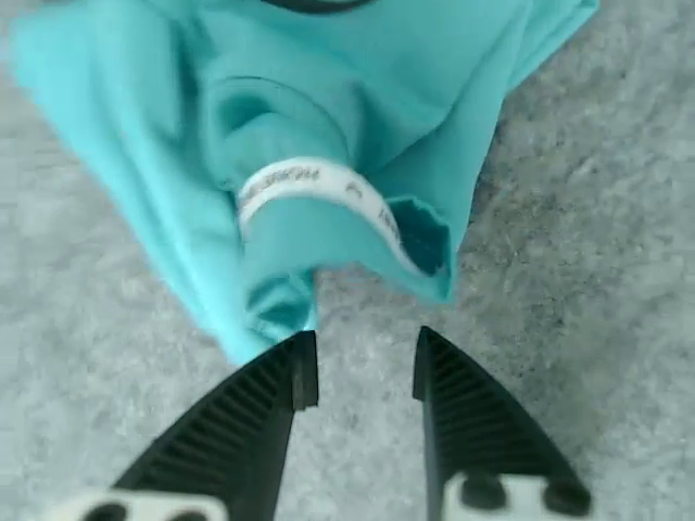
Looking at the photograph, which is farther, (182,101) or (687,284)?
(687,284)

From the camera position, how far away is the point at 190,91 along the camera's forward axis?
0.17m

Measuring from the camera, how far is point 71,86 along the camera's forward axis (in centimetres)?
16.8

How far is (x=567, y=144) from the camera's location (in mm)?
172

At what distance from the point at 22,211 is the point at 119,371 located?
0.241ft

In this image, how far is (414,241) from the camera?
16.7 cm

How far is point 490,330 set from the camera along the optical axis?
0.643 ft

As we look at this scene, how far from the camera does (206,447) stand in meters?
0.09

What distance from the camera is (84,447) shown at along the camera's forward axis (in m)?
0.22

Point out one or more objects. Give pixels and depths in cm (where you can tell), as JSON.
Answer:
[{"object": "teal shirt", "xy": [327, 142]}, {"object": "white label", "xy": [310, 185], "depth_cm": 12.9}]

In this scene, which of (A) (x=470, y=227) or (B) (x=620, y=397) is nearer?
(A) (x=470, y=227)

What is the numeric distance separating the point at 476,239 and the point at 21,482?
233 mm

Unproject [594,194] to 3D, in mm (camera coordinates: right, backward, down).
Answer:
(90, -177, -24)

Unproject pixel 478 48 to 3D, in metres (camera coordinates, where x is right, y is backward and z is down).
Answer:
(0.044, -0.161, -0.070)

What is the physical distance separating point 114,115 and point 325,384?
130mm

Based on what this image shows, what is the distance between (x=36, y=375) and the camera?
20.7 centimetres

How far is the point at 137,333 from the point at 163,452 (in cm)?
12.4

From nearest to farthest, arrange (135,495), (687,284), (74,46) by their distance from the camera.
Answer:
1. (135,495)
2. (74,46)
3. (687,284)
